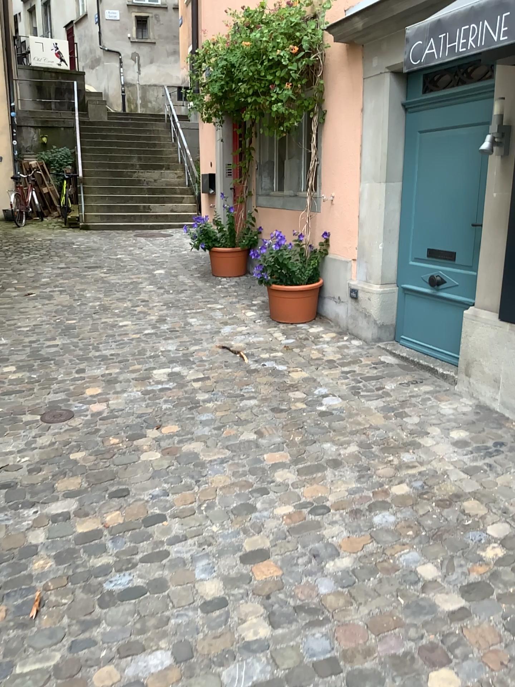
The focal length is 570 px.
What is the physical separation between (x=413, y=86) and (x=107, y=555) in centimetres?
366

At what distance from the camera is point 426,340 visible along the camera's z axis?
168 inches

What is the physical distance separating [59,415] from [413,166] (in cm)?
303

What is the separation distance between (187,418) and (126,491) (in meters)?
0.77

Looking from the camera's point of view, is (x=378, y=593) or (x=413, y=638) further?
(x=378, y=593)

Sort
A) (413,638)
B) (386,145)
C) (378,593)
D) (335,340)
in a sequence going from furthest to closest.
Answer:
1. (335,340)
2. (386,145)
3. (378,593)
4. (413,638)

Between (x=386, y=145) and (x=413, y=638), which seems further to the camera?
(x=386, y=145)

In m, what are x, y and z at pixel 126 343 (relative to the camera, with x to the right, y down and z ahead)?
(-1.06, 0.06, 4.64)

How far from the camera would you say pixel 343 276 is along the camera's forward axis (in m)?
4.94

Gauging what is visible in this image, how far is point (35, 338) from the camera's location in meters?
4.73

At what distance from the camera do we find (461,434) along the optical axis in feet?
10.4

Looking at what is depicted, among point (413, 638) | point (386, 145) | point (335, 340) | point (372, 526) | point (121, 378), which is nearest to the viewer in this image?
point (413, 638)

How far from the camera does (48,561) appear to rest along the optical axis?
2.26 m

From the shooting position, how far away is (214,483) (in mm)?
2770

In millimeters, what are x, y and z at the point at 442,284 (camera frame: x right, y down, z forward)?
(1327, -367, 4078)

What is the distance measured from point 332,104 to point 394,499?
3584 mm

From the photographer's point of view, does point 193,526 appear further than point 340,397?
No

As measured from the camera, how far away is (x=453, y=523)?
96.0 inches

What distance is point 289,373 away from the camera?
4.06 metres

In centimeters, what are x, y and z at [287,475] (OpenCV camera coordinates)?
(15, 69, 283)

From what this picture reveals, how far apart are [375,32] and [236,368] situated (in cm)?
266

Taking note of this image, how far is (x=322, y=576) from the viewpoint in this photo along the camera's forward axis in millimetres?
2154

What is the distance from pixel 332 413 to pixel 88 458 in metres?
1.43
